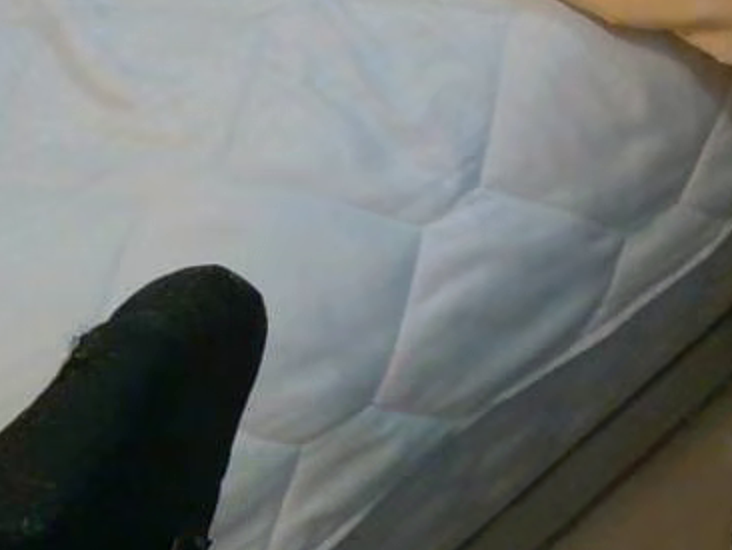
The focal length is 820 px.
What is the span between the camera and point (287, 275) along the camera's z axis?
13.99 inches

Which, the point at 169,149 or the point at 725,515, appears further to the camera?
the point at 725,515

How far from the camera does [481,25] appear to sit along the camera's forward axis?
0.39m

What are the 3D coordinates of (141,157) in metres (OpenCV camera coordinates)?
(-0.102, -0.054, 0.383)

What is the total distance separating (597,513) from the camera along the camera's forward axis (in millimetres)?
845

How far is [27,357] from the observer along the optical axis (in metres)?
0.35

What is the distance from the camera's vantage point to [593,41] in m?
0.38

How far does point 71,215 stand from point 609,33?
26.2 centimetres

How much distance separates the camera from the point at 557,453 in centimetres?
56.7

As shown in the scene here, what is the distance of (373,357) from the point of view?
1.187 ft

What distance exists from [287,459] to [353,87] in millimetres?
170

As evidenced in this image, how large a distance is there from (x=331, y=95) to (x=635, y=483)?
0.63 meters

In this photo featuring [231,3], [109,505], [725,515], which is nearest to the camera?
[109,505]

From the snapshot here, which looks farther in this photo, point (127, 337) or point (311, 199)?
point (311, 199)

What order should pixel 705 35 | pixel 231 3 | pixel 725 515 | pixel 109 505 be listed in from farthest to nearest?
pixel 725 515, pixel 231 3, pixel 705 35, pixel 109 505

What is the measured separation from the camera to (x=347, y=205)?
36.4cm

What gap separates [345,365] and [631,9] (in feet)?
0.68

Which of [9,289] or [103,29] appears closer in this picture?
[9,289]

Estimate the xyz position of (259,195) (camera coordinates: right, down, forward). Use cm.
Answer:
(-4.6, -3.6, 36.7)

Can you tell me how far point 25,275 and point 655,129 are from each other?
0.973 ft

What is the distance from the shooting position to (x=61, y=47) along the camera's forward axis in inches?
16.65

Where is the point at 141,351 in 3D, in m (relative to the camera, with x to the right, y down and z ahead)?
(-0.021, 0.007, 0.079)

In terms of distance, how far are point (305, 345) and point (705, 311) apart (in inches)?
13.18
